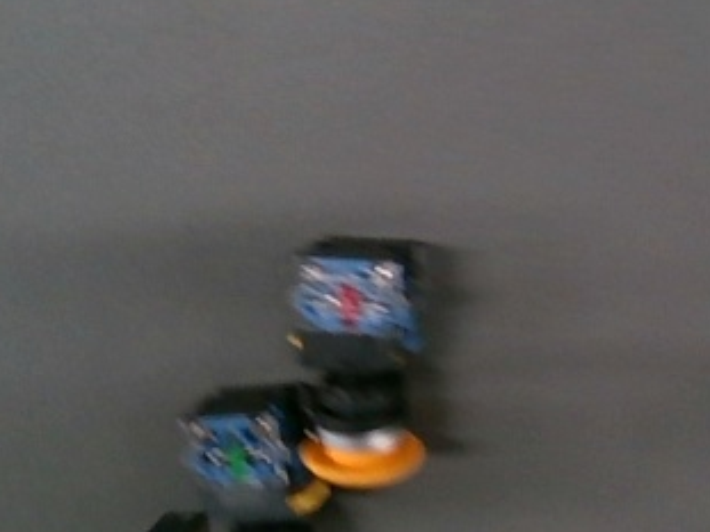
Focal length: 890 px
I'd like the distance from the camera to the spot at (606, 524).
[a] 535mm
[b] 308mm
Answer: [b] 308mm
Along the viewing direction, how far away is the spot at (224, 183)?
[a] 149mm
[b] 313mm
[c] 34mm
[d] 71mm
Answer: [b] 313mm
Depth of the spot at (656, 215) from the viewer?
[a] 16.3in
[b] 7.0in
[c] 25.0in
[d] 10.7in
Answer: [d] 10.7in
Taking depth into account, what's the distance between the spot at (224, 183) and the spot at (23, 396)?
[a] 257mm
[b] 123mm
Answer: [b] 123mm
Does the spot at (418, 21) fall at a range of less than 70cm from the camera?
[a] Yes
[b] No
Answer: [a] Yes
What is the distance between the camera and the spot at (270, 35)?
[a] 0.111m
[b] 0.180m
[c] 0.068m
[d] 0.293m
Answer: [d] 0.293m
